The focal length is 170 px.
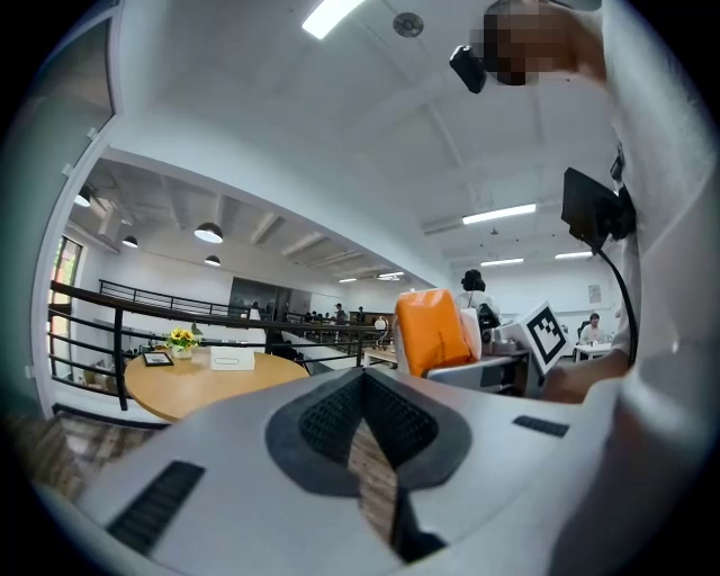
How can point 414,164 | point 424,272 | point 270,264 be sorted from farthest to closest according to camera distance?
point 270,264
point 424,272
point 414,164

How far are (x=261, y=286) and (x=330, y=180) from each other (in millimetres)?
5203

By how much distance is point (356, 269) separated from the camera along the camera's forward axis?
21.307ft

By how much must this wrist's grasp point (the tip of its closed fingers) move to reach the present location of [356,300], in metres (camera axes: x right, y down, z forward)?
(-0.181, 0.528, 6.686)

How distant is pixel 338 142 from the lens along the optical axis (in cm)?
211.3

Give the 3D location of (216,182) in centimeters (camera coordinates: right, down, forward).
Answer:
(-122.0, -88.3, 104.5)

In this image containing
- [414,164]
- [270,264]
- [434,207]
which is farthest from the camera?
[270,264]

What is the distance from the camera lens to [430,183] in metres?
2.667

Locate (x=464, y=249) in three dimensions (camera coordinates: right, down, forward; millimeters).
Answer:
(3073, -1111, 4513)

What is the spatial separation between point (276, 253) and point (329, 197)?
5087 mm

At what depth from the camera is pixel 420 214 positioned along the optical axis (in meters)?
3.496

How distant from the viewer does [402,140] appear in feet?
6.462

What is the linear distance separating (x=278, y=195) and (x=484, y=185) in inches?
129.82

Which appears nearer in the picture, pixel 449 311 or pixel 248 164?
pixel 449 311

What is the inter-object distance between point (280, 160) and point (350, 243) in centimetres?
129.6

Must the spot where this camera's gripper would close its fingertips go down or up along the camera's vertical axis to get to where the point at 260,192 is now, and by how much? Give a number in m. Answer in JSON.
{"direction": "up", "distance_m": 0.913}

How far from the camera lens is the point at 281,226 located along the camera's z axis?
460.0 centimetres

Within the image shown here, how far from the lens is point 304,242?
526.3 cm

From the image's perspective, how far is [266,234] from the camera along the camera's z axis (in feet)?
16.442

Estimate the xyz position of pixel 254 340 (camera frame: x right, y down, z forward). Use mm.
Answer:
(-3180, 1625, 4511)

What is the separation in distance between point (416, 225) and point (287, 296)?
16.941 ft

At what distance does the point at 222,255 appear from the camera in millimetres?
4790

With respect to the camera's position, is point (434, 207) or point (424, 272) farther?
point (424, 272)

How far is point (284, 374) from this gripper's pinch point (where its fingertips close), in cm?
96.5

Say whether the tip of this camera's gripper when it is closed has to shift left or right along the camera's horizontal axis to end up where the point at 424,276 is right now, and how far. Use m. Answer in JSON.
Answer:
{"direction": "right", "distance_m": 1.450}

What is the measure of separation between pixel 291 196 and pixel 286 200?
96mm
